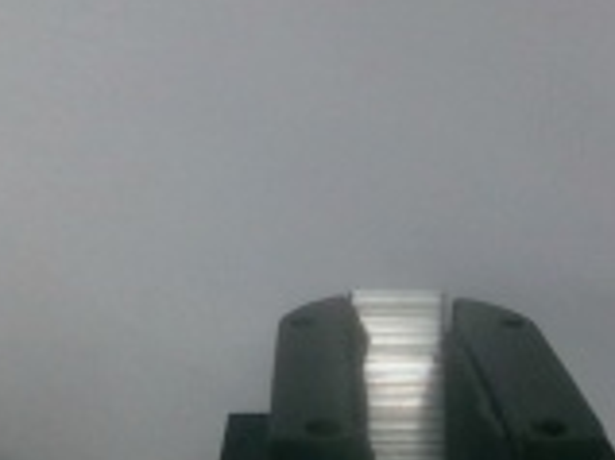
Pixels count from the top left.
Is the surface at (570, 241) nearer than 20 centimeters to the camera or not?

yes

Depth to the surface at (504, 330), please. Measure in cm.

9.5

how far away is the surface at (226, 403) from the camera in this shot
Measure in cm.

12.4

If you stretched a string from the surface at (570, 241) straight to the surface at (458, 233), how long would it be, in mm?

17

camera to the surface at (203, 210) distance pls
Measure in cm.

13.6

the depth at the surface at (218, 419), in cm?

12.3

